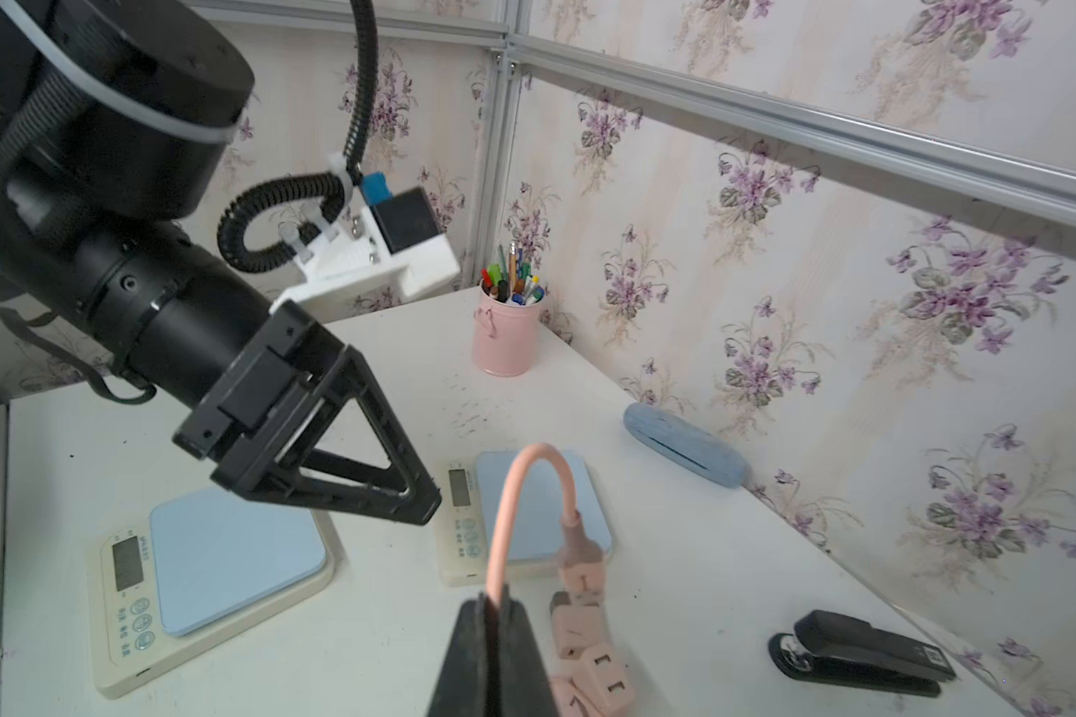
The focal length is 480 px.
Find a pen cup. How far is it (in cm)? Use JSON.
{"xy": [504, 321], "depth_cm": 65.8}
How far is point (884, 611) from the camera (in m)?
0.499
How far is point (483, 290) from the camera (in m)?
0.665
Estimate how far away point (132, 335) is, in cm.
19.0
